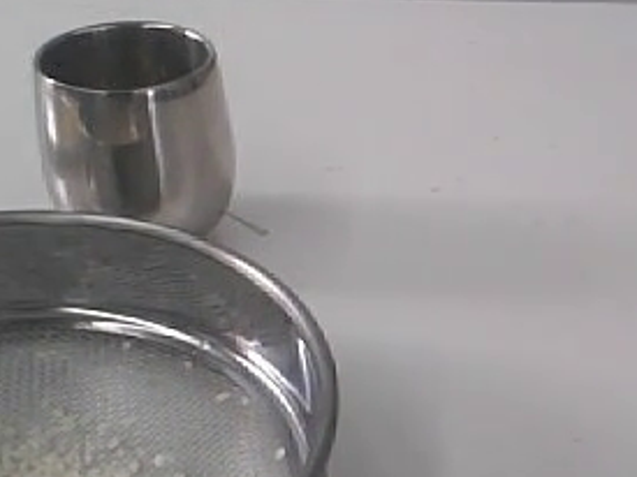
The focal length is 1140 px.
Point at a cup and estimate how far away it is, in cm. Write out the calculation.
Location: (128, 93)
Edges: (40, 128), (230, 128)
Span in pixels = 230 - 40 = 190 px
Actual span ≈ 7.4 cm
Distance = focal length * actual span / span in pixels = 1140 * 7.4 / 190 = 44.4 cm
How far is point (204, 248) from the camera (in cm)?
39.3
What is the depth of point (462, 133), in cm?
57.6
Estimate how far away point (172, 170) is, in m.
0.446
